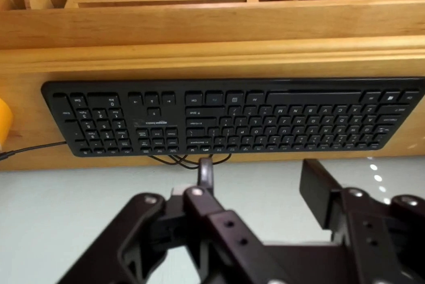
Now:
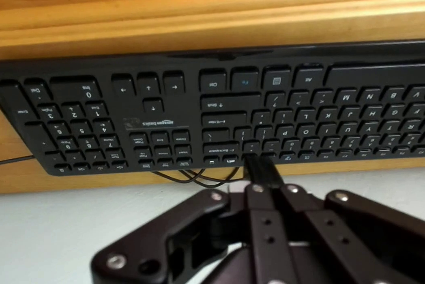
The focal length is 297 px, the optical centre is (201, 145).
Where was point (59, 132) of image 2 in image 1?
[88, 127]
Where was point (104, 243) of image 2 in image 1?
[109, 209]
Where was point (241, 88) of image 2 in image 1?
[212, 103]
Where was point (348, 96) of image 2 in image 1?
[281, 110]
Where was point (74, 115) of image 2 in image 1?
[100, 116]
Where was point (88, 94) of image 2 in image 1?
[112, 103]
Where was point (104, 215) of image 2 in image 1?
[109, 188]
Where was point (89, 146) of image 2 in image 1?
[107, 136]
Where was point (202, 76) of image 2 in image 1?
[186, 95]
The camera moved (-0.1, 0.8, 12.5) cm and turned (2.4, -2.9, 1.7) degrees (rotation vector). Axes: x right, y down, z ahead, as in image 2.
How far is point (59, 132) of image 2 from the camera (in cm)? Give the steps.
Same point in image 1: (88, 127)
Lens distortion: small
With the camera's turn undone = (88, 127) rotated by (-2.4, 2.9, -1.7) degrees = (105, 143)
Shift in x = 105 − 59 = 46 px
Pixels from centre = 105 − 201 = -96 px
Depth = (focal length × move right − pixels from centre × move ahead) ÷ shift = (297 × (-0.1) − (-96) × 12.5) ÷ 46 = (-29.7 − (-1200)) ÷ 46 = 1170.3 ÷ 46 = 25.4 cm
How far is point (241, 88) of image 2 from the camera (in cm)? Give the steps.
Same point in image 1: (212, 103)
Lens distortion: small
With the camera's turn undone = (212, 103) rotated by (-2.4, 2.9, -1.7) degrees = (226, 115)
Shift in y = 115 − 88 = 27 px
Pixels from centre = 115 − 145 = -30 px
Depth = (focal length × move down − pixels from centre × move ahead) ÷ shift = (297 × 0.8 − (-30) × 12.5) ÷ 27 = (237.6 − (-375)) ÷ 27 = 612.6 ÷ 27 = 22.7 cm
